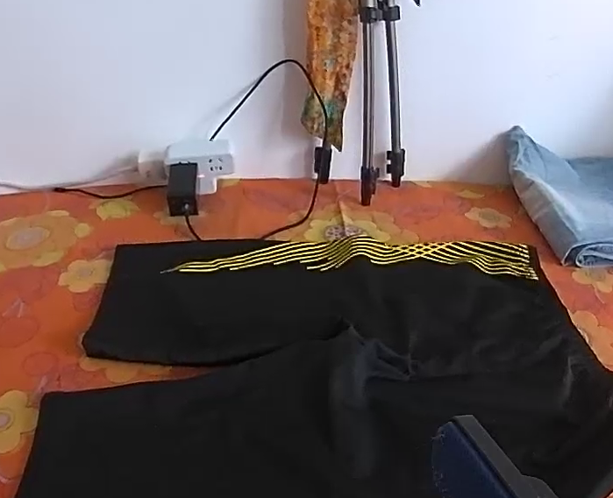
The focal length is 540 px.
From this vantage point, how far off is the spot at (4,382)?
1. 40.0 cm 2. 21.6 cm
1
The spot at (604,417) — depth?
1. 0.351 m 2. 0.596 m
1
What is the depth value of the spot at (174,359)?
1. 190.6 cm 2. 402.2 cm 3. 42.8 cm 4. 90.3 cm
3
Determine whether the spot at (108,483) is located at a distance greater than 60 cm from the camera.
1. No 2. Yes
1
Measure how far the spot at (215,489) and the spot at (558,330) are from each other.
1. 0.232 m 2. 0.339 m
2
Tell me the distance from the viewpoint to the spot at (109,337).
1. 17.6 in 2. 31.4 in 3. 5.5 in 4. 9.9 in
1
